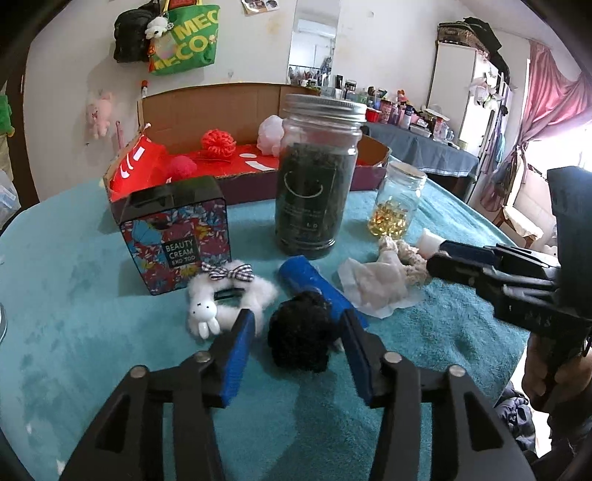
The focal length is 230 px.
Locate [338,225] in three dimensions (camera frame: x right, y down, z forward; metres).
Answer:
(0.035, -0.026, 0.186)

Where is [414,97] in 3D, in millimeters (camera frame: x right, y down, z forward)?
(1000, -1353, 1372)

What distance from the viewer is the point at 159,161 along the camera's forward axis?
0.30 meters

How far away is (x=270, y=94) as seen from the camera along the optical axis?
378 mm

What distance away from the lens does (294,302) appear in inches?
4.82

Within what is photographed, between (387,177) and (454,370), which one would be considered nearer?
(454,370)

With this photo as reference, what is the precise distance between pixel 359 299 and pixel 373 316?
16 millimetres

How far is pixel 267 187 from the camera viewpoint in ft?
0.80

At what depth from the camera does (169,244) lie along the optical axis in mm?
125

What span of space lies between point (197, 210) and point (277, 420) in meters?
0.12

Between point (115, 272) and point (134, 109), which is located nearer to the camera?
point (115, 272)

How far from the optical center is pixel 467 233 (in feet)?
0.87

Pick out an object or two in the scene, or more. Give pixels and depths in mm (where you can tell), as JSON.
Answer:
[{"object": "teal cloth", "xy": [74, 315]}, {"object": "tall jar", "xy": [316, 178], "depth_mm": 144}, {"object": "black pompom", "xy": [300, 335], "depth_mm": 110}, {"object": "Beauty Cream box", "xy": [178, 237], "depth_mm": 126}]

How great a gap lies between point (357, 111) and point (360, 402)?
17.4 cm

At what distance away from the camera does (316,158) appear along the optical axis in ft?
0.45

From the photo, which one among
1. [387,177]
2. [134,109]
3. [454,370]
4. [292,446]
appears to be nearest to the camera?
[454,370]

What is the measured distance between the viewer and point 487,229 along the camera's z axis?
11.45 inches

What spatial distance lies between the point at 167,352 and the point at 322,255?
0.466ft
